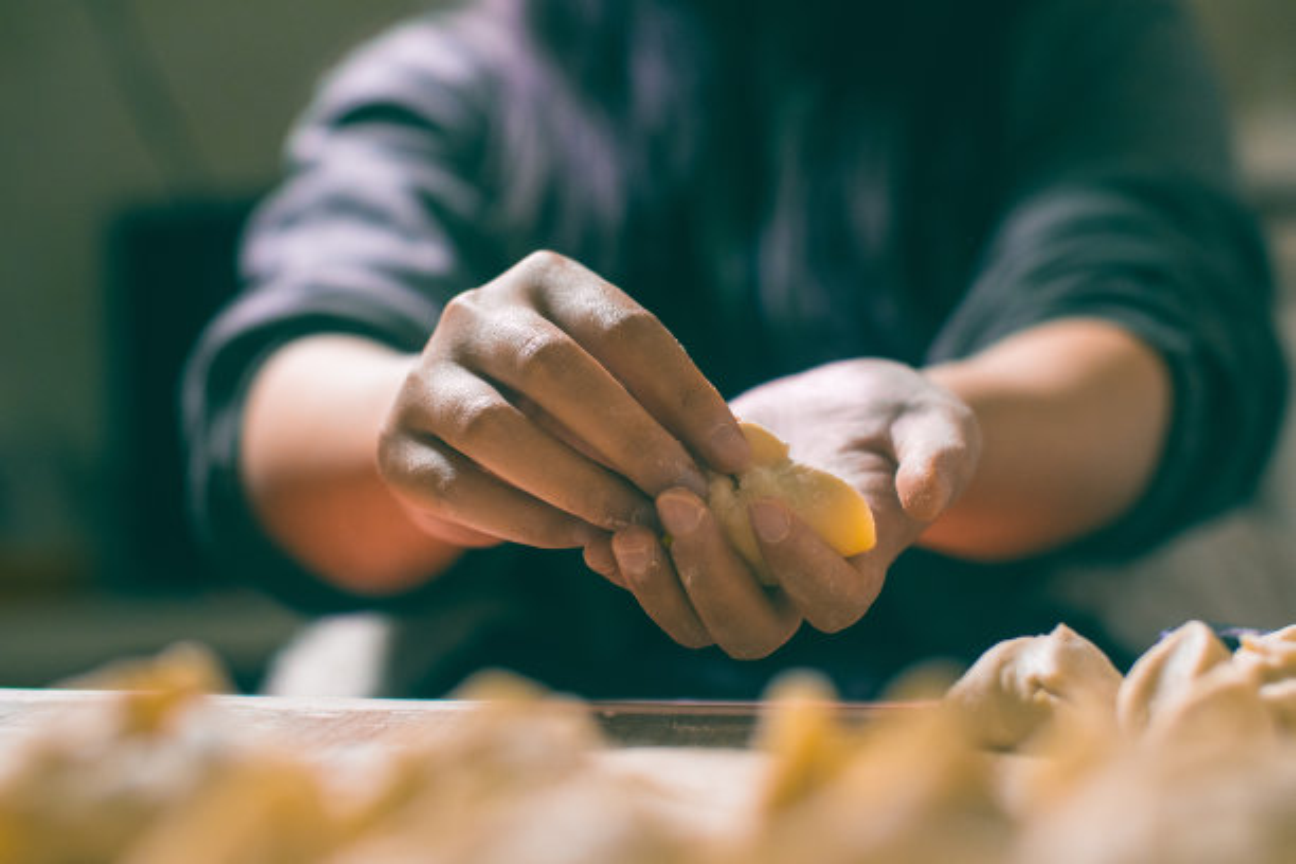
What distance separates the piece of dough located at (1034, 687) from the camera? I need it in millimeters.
Around 524 mm.
